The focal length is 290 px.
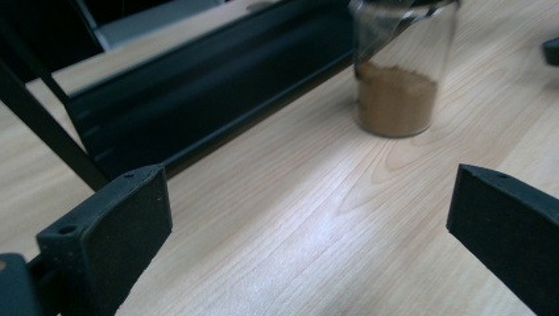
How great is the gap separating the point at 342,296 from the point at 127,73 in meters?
0.355

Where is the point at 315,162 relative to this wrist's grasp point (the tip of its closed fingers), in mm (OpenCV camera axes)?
(16, -5, 93)

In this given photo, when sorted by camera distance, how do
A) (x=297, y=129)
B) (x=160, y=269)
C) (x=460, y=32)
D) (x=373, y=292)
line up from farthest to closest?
(x=460, y=32)
(x=297, y=129)
(x=160, y=269)
(x=373, y=292)

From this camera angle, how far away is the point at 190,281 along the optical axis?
0.513 feet

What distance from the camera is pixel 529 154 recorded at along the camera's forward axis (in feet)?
0.596

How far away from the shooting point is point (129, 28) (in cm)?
125.6

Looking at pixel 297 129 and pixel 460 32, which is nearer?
pixel 297 129

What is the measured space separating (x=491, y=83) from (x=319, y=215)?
197mm

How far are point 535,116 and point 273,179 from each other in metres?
0.195

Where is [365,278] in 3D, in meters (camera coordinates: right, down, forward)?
(0.043, 0.060, 0.143)

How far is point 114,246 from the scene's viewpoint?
0.210 ft

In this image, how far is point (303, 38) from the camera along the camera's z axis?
35.0 centimetres

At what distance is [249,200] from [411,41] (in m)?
0.139

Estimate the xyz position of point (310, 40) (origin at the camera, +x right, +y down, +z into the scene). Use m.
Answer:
(0.037, -0.143, 0.345)

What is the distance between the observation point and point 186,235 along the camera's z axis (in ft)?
0.587

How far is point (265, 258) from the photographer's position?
0.521 ft

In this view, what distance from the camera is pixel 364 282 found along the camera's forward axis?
14.1 cm

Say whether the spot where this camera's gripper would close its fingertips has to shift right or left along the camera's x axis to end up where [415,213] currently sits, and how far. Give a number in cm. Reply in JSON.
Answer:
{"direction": "right", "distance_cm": 6.9}

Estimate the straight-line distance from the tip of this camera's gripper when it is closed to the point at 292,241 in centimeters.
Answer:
6.5

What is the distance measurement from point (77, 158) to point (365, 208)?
16.9cm

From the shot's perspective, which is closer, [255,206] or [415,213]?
[415,213]

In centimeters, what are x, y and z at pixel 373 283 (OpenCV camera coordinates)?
(4.6, 6.2, 14.0)

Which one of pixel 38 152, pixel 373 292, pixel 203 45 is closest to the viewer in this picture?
pixel 373 292

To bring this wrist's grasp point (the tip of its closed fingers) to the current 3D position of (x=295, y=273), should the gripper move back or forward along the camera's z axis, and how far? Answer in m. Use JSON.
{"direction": "forward", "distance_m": 0.037}

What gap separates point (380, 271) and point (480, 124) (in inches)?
5.62

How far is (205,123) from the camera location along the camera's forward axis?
0.250m

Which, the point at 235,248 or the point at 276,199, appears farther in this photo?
the point at 276,199
